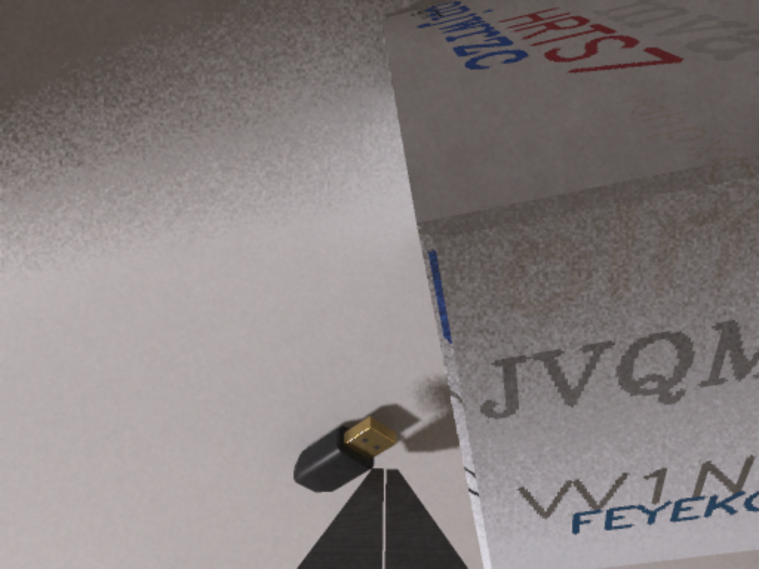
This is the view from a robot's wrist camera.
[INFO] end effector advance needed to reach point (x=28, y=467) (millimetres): 5
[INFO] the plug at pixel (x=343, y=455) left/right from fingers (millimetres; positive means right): -13
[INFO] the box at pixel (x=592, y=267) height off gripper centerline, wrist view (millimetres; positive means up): +105
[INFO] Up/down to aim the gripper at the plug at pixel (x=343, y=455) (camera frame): up
